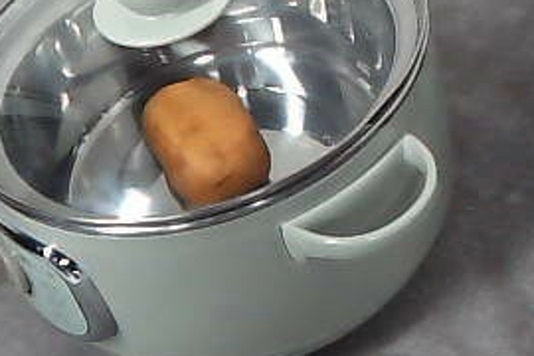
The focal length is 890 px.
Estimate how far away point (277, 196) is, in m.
0.367
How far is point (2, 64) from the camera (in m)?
0.473
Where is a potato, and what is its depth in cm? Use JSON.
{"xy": [202, 137], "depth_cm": 45.6}
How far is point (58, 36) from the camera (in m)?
0.486
